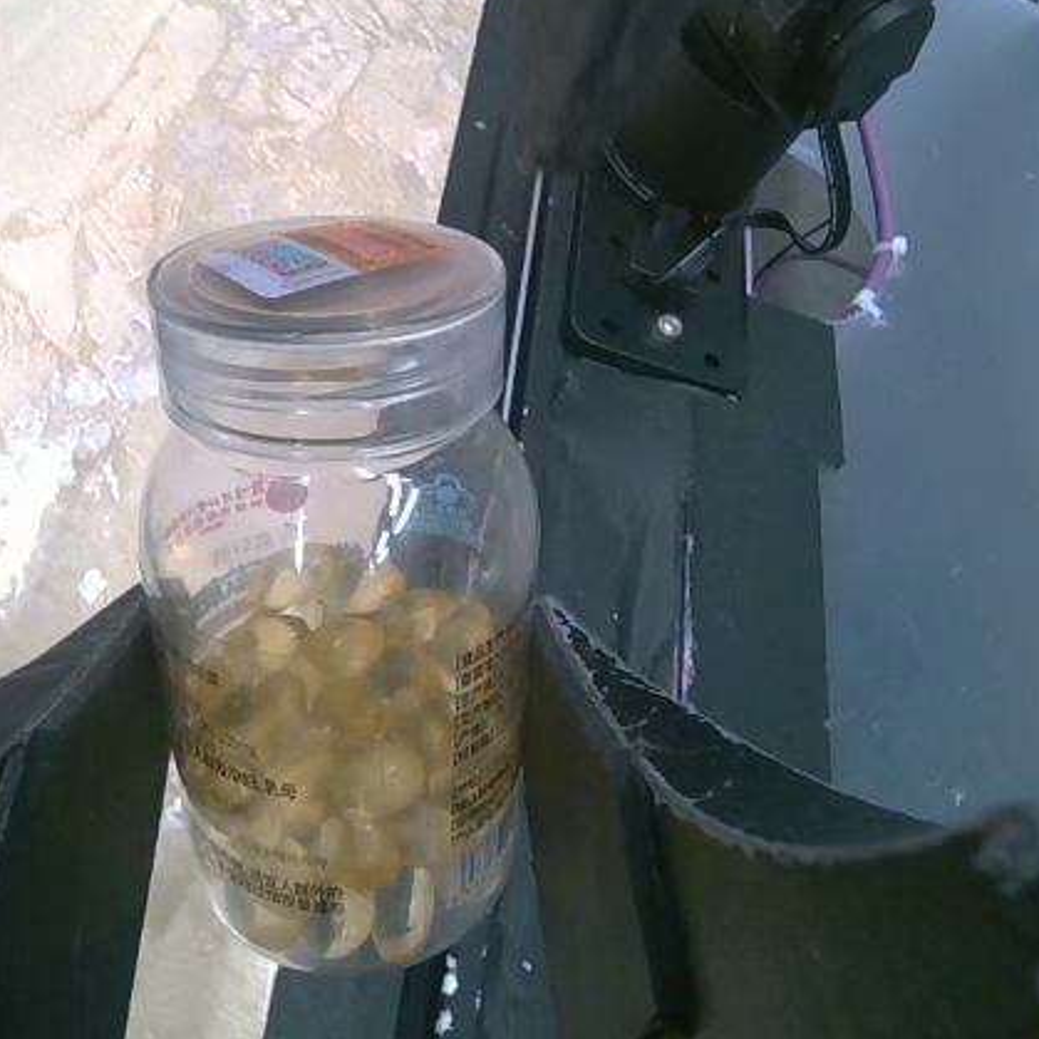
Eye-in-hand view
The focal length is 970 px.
Width across the bottle at (340, 541), please. I need it in m. 0.046
Measure longest side of the bottle at (340, 541). I need it in m. 0.098
